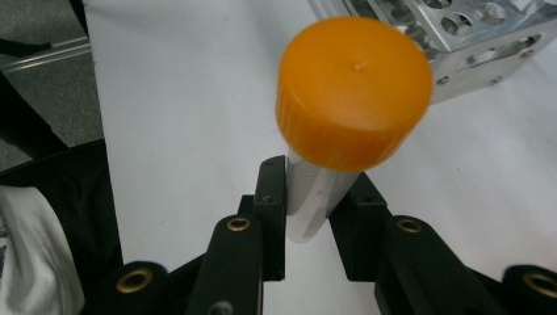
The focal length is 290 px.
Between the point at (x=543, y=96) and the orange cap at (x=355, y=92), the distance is 0.294 m.
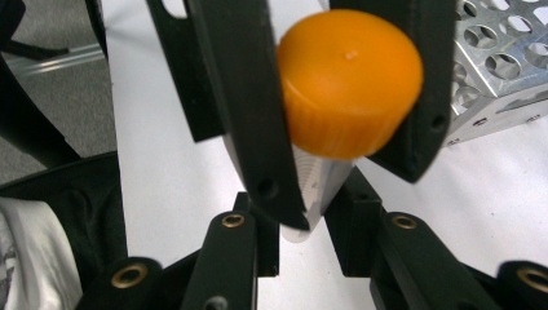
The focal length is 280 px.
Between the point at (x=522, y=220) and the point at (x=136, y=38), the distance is 0.359 m.
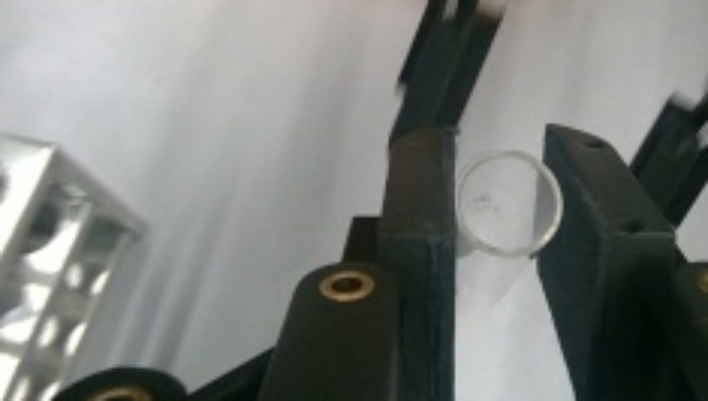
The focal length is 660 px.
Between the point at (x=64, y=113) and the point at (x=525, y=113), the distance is 0.185 m.
